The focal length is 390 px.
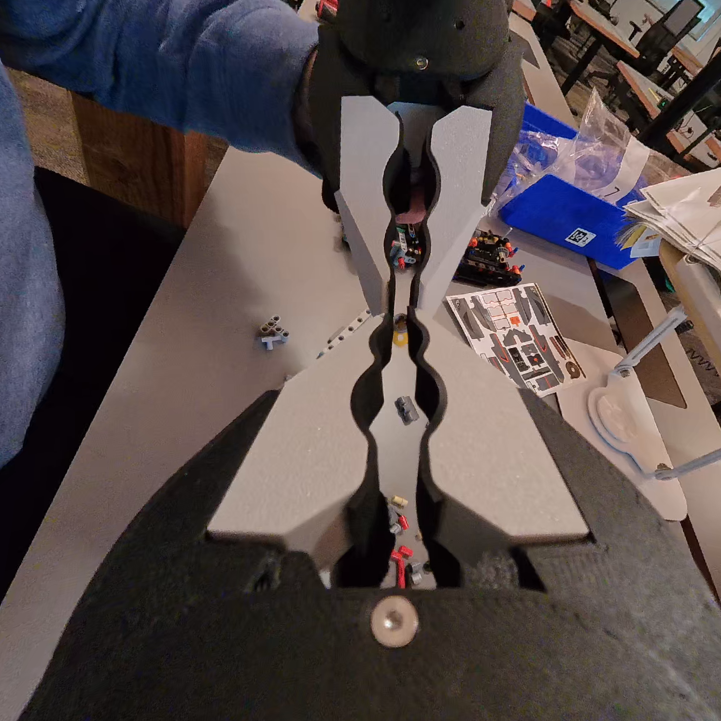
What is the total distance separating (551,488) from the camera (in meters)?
0.07

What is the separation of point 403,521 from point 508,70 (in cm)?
29.3

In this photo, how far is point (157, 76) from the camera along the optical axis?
0.28 metres

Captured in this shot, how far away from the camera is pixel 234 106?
0.27 m

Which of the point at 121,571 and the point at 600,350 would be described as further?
the point at 600,350

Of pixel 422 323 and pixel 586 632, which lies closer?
pixel 586 632

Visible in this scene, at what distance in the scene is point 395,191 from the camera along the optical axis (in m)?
0.20

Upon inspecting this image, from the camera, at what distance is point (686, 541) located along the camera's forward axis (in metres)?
0.40

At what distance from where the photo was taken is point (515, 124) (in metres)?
0.16

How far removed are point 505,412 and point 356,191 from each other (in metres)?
0.12

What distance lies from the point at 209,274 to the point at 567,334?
0.45 m

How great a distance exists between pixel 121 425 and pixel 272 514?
0.26 meters

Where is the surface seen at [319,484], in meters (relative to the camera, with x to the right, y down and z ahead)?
(-0.007, 0.023, 0.073)

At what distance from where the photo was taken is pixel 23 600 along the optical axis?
0.747ft

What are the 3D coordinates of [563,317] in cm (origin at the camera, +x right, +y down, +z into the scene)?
(29.8, -6.3, 53.4)

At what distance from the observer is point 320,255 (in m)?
0.43

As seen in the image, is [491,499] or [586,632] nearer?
[586,632]
